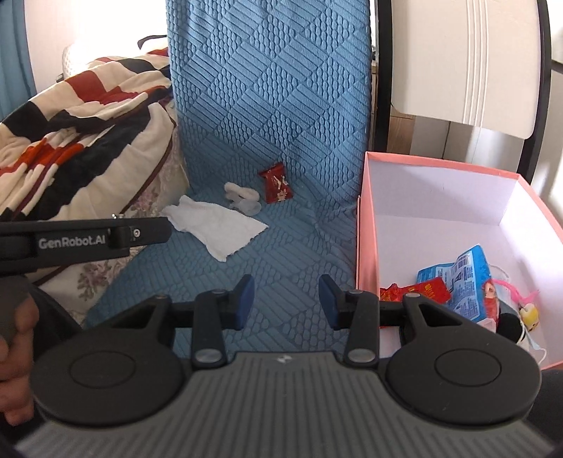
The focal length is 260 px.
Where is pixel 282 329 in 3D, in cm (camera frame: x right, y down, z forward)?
(-0.4, 13.4, 29.2)

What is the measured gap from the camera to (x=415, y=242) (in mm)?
387

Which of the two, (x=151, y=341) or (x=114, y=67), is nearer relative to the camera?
(x=151, y=341)

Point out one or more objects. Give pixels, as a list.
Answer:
- pink box [366, 218]

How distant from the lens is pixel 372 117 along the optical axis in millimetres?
388

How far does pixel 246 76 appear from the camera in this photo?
38.9cm

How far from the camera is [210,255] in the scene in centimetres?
39.2

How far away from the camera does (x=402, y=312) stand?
0.266 ft

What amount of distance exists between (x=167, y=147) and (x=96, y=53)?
1.468 m

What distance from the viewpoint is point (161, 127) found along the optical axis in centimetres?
44.3

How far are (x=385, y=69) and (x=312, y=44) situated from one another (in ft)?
0.379

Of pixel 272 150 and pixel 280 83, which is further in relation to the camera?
pixel 272 150

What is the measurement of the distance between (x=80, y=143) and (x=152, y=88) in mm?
223

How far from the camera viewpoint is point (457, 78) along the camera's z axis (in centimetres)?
30.0

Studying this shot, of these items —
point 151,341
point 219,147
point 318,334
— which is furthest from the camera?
point 219,147

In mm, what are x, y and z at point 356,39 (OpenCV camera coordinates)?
(101, -256, 306)

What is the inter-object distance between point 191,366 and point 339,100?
39.9 cm

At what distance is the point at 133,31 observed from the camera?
99.5 cm
